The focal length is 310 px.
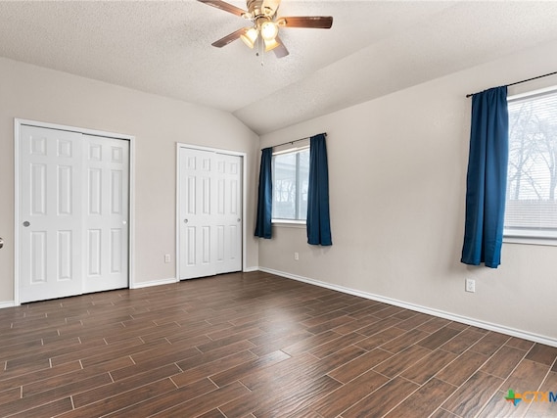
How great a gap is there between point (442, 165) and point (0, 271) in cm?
489

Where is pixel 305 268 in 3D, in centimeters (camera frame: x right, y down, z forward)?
(42, 92, 471)

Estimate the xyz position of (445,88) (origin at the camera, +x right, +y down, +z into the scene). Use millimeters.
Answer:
(1730, -1246, 3188)

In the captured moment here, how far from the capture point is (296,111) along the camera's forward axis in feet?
14.9

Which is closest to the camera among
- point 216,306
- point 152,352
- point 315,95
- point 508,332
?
point 152,352

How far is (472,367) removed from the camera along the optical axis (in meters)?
2.18

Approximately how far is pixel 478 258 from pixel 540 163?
964mm

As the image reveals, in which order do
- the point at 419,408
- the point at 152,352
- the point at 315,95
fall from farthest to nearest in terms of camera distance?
the point at 315,95 → the point at 152,352 → the point at 419,408

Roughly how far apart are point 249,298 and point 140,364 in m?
1.76

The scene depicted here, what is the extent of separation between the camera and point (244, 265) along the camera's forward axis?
17.8ft

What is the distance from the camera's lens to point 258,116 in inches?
196

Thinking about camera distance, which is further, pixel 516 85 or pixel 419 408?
pixel 516 85

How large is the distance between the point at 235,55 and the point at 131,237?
2.72 metres

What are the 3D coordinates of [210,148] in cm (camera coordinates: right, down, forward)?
(-110, -99, 495)

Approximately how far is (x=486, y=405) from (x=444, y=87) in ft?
9.29

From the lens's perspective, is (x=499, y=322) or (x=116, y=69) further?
(x=116, y=69)

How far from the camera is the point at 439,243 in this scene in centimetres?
323

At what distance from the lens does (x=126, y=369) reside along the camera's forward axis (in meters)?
2.09

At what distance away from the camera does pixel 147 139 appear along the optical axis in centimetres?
433

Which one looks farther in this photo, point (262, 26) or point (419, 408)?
point (262, 26)

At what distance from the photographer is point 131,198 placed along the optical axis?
419 centimetres

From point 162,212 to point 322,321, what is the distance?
2787 millimetres

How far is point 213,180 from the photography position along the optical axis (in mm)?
5046
